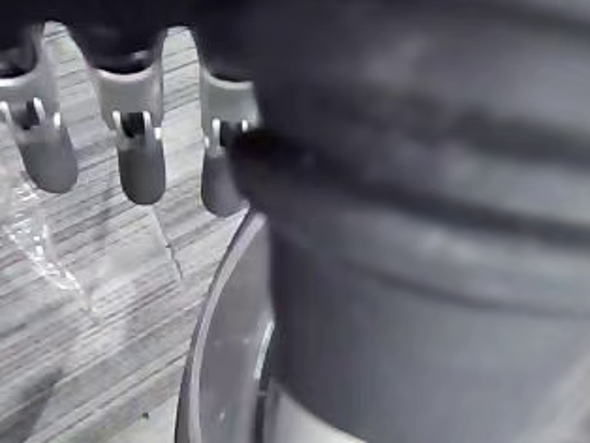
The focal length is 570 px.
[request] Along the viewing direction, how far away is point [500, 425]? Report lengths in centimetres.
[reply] About 6.4 centimetres
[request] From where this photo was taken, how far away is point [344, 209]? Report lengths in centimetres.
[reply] About 5.3 centimetres
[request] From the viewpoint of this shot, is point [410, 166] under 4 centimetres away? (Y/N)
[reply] N
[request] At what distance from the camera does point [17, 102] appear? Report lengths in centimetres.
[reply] About 13.5 centimetres
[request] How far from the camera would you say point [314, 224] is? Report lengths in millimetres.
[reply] About 55 millimetres
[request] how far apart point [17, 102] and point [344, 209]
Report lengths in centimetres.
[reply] About 11.2 centimetres
